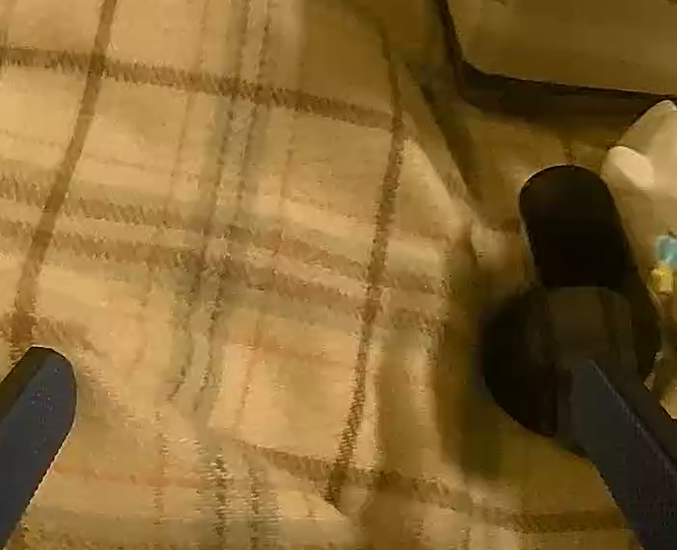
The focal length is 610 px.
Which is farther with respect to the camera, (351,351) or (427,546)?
(351,351)

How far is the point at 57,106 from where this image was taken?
0.158m

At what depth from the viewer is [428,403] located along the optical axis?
16.0cm

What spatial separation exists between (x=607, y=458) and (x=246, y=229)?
0.366 feet

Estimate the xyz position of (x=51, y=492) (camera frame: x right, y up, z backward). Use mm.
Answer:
(-56, -46, -106)

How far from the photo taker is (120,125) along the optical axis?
165 mm

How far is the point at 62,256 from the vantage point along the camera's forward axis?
143 mm

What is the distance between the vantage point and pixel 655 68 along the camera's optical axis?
0.183 m

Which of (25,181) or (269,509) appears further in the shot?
(25,181)

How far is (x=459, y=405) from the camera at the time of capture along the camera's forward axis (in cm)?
16.3

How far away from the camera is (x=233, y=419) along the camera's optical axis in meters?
0.150

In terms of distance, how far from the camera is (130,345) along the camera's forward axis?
0.137m

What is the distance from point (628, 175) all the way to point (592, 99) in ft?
0.221

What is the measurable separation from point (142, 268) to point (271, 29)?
0.273 feet

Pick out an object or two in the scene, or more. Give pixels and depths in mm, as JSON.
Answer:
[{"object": "plaid blanket", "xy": [188, 198], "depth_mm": 165}]

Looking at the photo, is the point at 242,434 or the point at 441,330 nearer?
the point at 242,434

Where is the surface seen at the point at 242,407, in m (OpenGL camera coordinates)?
(-0.024, -0.034, -0.152)

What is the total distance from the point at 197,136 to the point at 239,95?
1.8 centimetres
